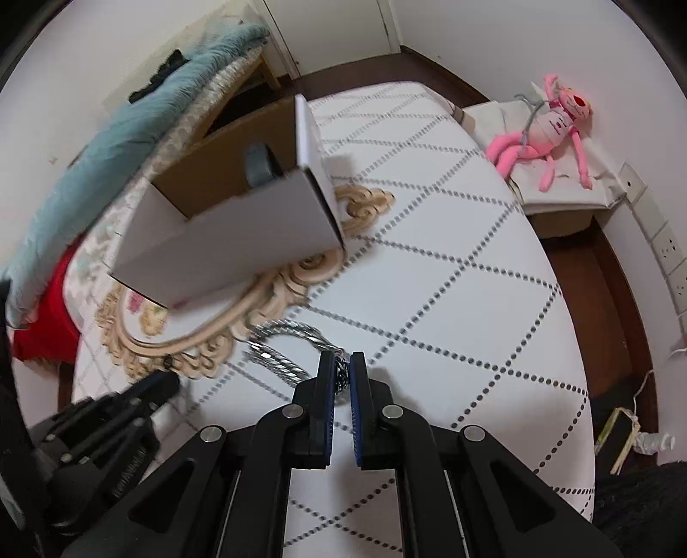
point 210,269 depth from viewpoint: 0.166 m
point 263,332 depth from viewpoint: 0.162 m
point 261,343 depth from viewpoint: 0.160 m
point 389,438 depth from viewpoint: 0.067 m
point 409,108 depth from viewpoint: 0.232 m
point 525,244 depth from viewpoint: 0.137 m
